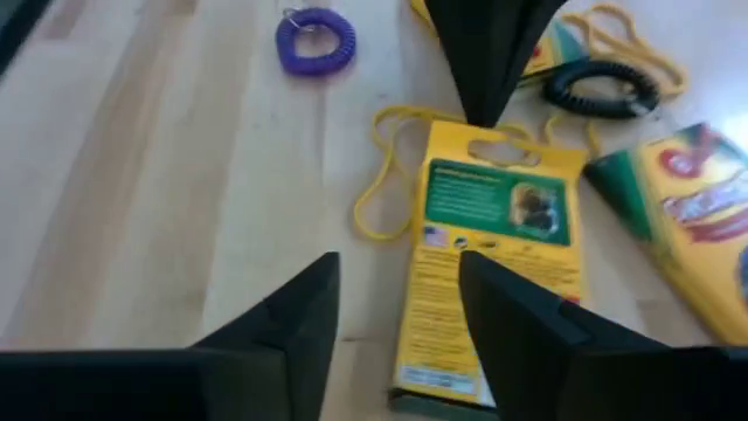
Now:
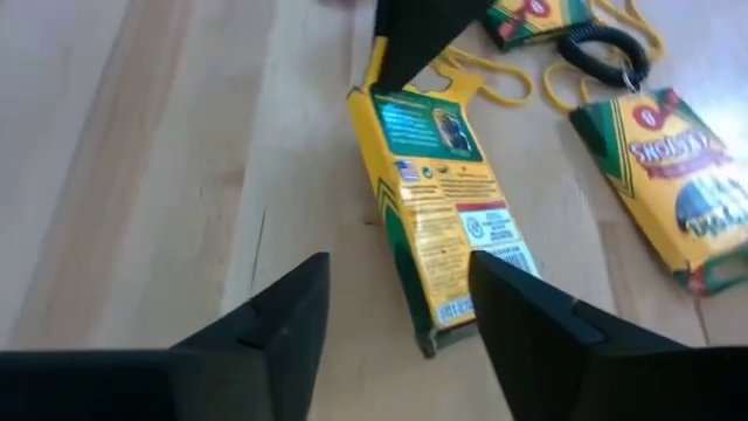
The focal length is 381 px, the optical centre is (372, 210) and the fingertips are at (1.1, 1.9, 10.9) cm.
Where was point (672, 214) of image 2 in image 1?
[732, 286]
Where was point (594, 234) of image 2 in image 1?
[635, 317]
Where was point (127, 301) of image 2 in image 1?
out of view
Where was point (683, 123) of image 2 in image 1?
[725, 167]
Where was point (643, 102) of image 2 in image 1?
[670, 146]
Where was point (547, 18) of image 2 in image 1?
[537, 59]
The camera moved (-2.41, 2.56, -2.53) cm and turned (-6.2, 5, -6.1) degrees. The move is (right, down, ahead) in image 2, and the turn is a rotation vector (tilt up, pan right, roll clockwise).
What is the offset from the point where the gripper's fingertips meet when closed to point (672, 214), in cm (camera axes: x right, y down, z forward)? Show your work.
In image 1: (732, 286)
Lens distortion: small
Corrected for the turn = (732, 286) rotated by (6.2, -5, 6.1) degrees = (661, 273)
Disparity in y = 273 - 214 = 59 px
Pixels from centre = 273 - 210 = 63 px
Depth = (focal length * move down - pixels from centre * move ahead) / disparity = (381 * 2.56 - 63 * (-2.53)) / 59 = (975.36 - (-159.39)) / 59 = 1134.75 / 59 = 19.2 cm
Right of the camera: about 15.3 cm
Down from the camera: about 0.2 cm
From the fingertips = (right, down, depth) - fingertips = (15.3, 0.2, 19.2) - (1.1, 1.9, 10.9) = (14.2, -1.7, 8.3) cm
If I closed now, would that point be between the fingertips? no
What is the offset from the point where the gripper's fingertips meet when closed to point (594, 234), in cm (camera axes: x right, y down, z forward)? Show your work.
In image 1: (635, 317)
Lens distortion: small
Corrected for the turn = (635, 317) rotated by (6.2, -5, 6.1) degrees = (573, 293)
Disparity in y = 293 - 234 = 59 px
Pixels from centre = 293 - 210 = 83 px
Depth = (focal length * move down - pixels from centre * move ahead) / disparity = (381 * 2.56 - 83 * (-2.53)) / 59 = (975.36 - (-209.99)) / 59 = 1185.35 / 59 = 20.1 cm
Right of the camera: about 11.9 cm
Down from the camera: about 1.3 cm
From the fingertips = (right, down, depth) - fingertips = (11.9, 1.3, 20.1) - (1.1, 1.9, 10.9) = (10.8, -0.6, 9.2) cm
If I closed now, would that point be between the fingertips? no
